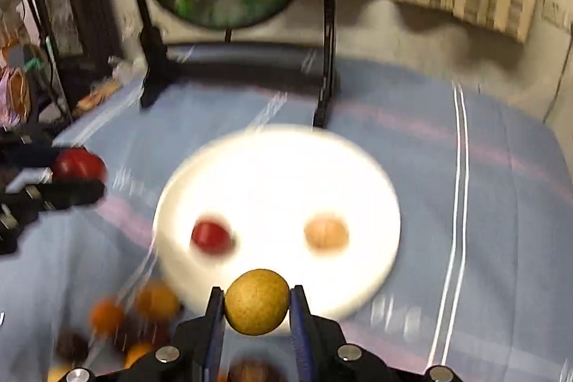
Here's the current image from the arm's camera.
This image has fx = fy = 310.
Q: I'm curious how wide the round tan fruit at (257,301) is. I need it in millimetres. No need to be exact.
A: 23 mm
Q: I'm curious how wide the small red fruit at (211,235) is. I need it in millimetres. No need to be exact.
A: 43 mm
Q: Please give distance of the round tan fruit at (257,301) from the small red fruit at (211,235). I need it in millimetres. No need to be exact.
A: 186 mm
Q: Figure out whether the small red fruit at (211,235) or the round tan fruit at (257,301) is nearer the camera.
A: the round tan fruit
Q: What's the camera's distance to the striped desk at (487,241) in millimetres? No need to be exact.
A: 270 mm
